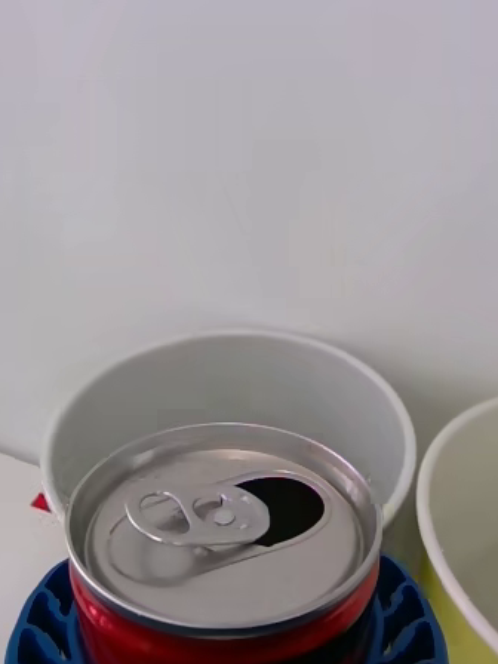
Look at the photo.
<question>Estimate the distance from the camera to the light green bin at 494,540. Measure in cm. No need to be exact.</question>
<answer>36 centimetres</answer>
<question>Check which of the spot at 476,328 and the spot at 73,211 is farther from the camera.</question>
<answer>The spot at 73,211</answer>
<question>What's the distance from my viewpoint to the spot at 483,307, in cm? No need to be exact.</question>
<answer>35 centimetres</answer>
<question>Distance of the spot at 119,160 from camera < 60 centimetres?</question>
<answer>Yes</answer>
